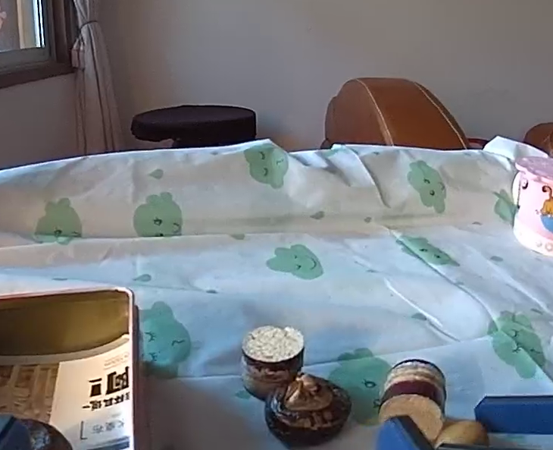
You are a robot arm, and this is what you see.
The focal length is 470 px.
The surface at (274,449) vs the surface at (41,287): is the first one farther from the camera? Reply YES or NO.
NO.
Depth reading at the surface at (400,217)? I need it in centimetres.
46.2 centimeters.
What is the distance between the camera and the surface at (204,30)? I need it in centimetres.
236.0 centimeters.
